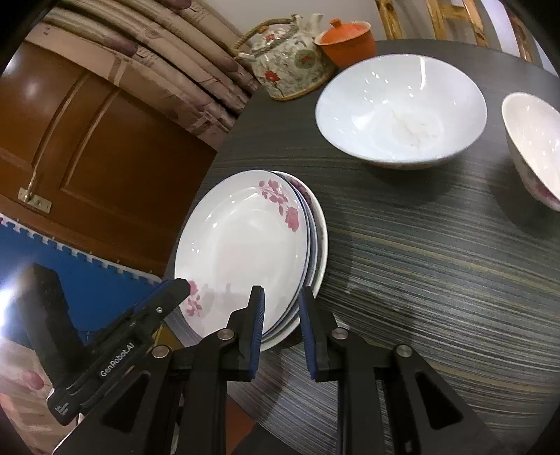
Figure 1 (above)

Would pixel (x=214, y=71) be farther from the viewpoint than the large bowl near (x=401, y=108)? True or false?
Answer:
true
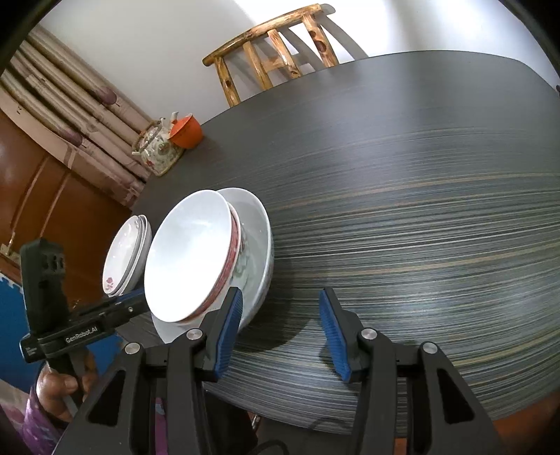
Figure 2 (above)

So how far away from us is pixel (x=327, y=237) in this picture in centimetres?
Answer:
18.6 centimetres
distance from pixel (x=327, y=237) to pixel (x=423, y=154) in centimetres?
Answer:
13.3 centimetres
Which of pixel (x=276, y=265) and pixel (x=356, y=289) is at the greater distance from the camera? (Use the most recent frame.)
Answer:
pixel (x=276, y=265)
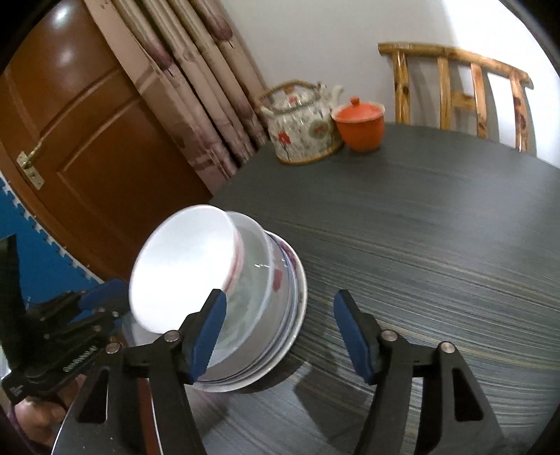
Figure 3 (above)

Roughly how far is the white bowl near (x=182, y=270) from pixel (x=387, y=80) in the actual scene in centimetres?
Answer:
63.2 centimetres
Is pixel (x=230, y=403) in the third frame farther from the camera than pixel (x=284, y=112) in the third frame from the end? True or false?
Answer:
false
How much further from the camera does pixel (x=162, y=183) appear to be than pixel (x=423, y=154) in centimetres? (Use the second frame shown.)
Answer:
31.4 centimetres
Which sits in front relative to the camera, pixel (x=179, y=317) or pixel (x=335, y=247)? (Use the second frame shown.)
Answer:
pixel (x=179, y=317)
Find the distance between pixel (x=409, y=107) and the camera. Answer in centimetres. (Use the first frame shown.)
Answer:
15.4 centimetres
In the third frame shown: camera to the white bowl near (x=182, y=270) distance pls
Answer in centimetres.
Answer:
16.7 centimetres
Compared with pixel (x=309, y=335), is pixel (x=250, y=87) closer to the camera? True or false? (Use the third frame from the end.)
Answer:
false
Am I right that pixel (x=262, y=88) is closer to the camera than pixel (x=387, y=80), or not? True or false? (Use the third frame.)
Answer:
false
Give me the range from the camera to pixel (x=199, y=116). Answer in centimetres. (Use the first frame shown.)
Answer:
60.7 centimetres
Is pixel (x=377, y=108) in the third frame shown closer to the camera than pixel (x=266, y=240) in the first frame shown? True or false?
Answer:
false
